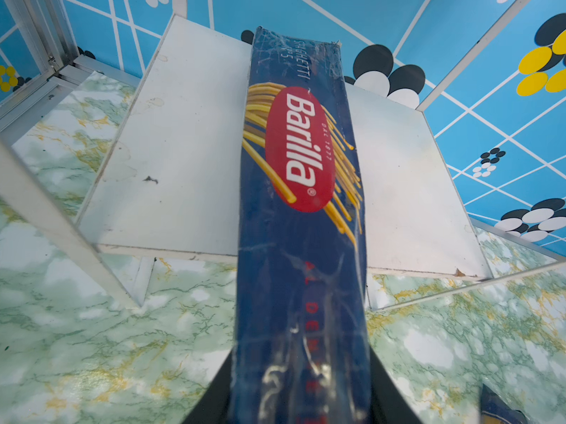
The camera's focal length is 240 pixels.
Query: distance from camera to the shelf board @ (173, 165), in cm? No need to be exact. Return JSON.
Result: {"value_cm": 14}
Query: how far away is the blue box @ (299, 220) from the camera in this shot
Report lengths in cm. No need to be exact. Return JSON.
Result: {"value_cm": 8}
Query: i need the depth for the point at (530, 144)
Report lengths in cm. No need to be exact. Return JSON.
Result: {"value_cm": 37}
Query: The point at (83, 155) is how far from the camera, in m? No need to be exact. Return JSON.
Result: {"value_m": 0.29}
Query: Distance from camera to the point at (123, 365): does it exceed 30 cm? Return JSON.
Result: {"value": false}
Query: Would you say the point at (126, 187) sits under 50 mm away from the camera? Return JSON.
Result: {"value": false}
